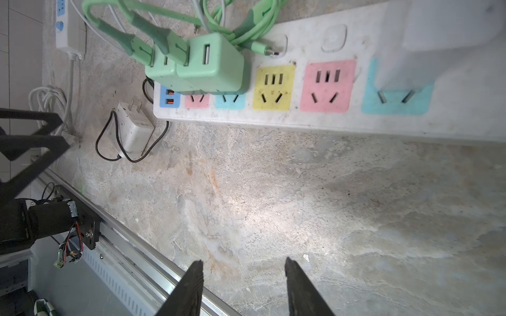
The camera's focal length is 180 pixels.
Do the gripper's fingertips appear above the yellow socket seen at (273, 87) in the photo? No
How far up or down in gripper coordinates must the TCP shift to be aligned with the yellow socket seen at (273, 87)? 7.8 centimetres up
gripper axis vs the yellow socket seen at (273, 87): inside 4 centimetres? No
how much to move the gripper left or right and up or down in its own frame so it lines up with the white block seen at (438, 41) 7.3 centimetres right; 9.8 centimetres up
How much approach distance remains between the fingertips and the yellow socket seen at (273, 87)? 10.2 centimetres
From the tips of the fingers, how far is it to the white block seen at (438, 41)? 12.3 centimetres
